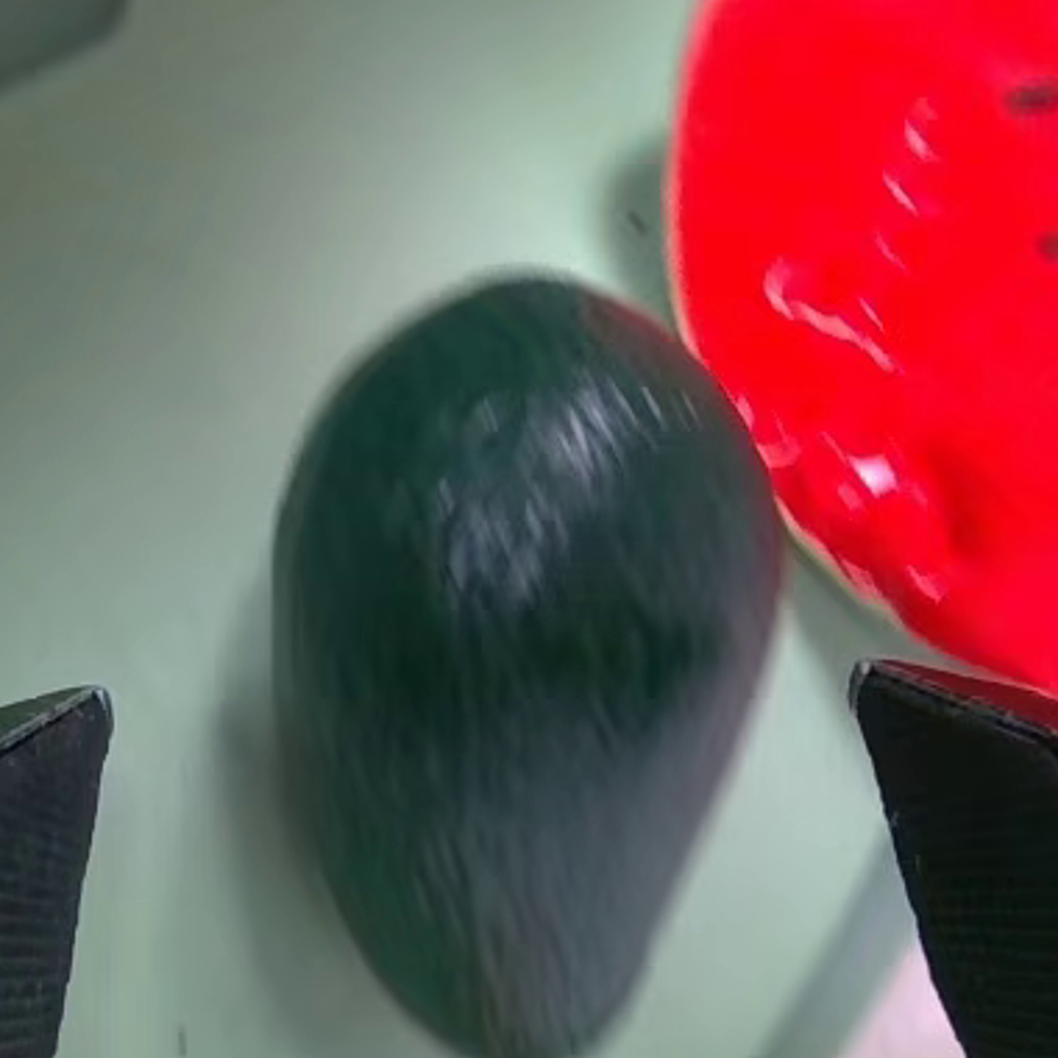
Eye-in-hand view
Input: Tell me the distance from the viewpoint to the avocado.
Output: Roughly 3.8 inches.
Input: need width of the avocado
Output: 2.0 inches wide.
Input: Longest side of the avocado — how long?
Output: I'd say 2.8 inches.
